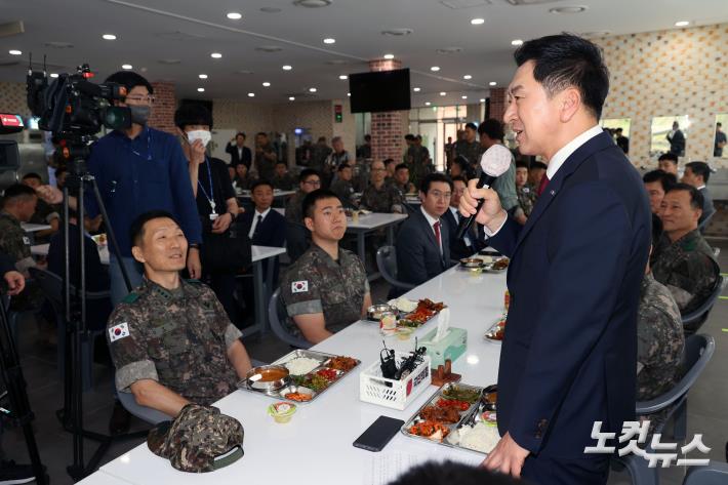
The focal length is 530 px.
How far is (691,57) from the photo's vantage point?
25.7ft

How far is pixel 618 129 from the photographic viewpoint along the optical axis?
8.38 meters

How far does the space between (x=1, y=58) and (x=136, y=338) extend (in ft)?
31.3

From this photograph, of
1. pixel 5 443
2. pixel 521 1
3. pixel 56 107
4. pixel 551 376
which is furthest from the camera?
pixel 521 1

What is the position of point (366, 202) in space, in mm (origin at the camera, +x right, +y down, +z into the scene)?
(37, -582, 7656)

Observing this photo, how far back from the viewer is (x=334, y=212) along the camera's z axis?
2918mm

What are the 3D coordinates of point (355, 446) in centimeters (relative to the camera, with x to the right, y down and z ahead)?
(-2, 57, 147)

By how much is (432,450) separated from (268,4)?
18.8 feet

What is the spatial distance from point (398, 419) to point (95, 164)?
210 centimetres

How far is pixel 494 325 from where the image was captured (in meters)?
2.46

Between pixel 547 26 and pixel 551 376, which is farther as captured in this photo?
pixel 547 26

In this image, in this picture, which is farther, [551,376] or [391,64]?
[391,64]

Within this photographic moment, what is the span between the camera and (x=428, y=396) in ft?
5.87

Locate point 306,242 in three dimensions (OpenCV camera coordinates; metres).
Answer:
(-0.60, 0.00, 5.48)

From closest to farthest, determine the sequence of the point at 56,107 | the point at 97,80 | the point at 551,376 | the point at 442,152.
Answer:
1. the point at 551,376
2. the point at 56,107
3. the point at 97,80
4. the point at 442,152

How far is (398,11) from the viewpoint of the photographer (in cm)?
641

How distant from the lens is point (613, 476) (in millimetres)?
2475

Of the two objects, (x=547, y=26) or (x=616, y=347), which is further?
(x=547, y=26)

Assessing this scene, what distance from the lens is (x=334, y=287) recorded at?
2861mm

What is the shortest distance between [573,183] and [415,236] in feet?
8.87

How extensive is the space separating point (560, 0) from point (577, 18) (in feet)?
4.01

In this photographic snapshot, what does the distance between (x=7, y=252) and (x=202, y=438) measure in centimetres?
373

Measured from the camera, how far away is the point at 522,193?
6277 millimetres
